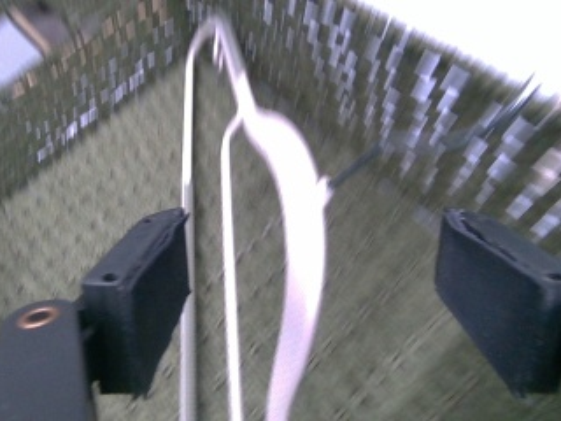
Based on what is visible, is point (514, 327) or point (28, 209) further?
point (28, 209)

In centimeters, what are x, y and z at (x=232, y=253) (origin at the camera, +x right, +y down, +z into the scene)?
(-3.0, 2.7, 23.8)

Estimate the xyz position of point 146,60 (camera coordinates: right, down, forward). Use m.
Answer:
(-0.111, -0.124, 0.312)

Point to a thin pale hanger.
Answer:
(288, 202)

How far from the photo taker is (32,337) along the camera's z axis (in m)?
0.059

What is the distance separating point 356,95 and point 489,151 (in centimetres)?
7.2

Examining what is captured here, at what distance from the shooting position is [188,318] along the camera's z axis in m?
0.224

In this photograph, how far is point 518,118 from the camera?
126mm

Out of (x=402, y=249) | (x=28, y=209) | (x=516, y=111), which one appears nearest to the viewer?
(x=516, y=111)

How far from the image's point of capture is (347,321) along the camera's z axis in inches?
8.09

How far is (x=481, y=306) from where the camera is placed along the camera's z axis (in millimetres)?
83

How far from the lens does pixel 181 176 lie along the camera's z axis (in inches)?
10.71

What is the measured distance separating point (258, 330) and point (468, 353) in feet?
0.355

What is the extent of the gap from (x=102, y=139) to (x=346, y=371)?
25.1 centimetres

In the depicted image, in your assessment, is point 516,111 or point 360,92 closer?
point 516,111

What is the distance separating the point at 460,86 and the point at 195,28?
0.812ft

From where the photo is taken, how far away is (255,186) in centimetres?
25.5

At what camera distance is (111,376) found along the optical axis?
7.0 cm
